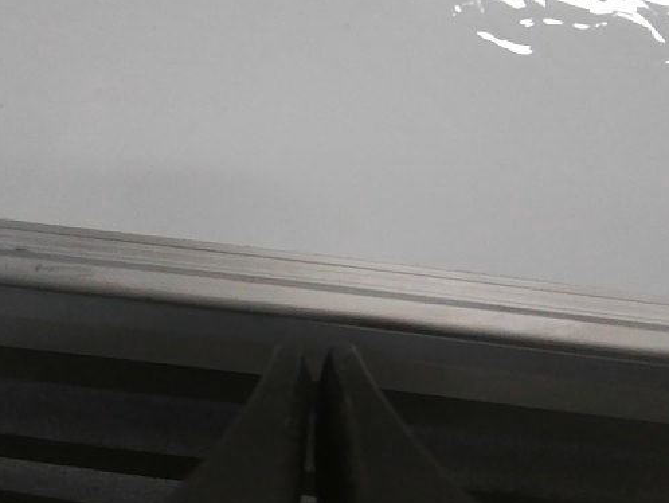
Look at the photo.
With a tolerance of 0.01 metres, is the gripper pointed at the ledge at <290, 277>? Answer: no
Approach-axis distance from fingertips to the ledge at <290, 277>, please. Give it in meters. Answer: That'd be 0.092 metres.
